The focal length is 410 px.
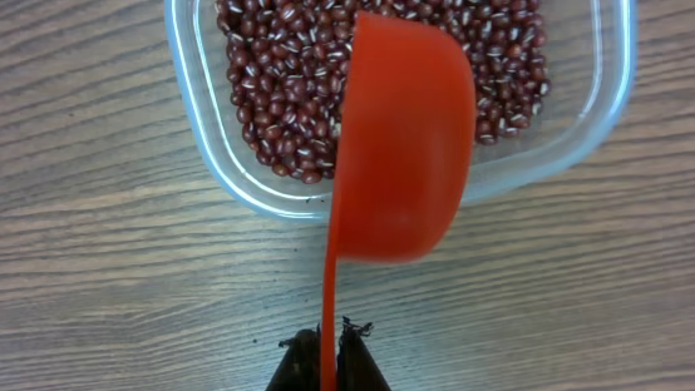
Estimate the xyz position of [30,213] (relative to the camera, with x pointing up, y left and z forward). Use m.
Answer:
(-0.010, 0.180, 0.224)

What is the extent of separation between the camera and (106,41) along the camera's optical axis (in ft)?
0.681

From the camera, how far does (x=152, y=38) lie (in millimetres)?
208

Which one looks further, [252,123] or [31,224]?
[31,224]

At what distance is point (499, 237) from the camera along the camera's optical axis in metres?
0.232

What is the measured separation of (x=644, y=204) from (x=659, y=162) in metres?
0.024

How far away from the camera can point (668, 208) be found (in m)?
0.230

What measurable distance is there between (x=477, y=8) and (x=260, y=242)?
0.524 ft

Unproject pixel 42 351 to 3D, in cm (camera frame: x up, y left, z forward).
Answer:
(-9.6, 18.8, 24.1)

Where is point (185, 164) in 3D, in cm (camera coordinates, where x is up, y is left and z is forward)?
(1.7, 8.9, 22.1)

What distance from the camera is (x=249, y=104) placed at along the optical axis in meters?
0.171

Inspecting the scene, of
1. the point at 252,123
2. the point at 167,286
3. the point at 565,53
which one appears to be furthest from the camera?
the point at 167,286

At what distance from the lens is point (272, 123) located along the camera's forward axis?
175mm

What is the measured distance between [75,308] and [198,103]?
0.175 meters

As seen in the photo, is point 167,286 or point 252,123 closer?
point 252,123

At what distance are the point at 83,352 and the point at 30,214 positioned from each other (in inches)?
3.50

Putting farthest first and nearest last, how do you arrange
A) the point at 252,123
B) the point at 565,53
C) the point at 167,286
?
the point at 167,286, the point at 565,53, the point at 252,123

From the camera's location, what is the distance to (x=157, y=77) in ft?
0.694

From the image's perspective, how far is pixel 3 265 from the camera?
0.230 meters

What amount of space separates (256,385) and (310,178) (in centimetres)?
14.9

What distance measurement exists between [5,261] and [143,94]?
131mm

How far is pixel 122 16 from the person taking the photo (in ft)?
0.675

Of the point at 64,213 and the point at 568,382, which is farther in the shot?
the point at 568,382
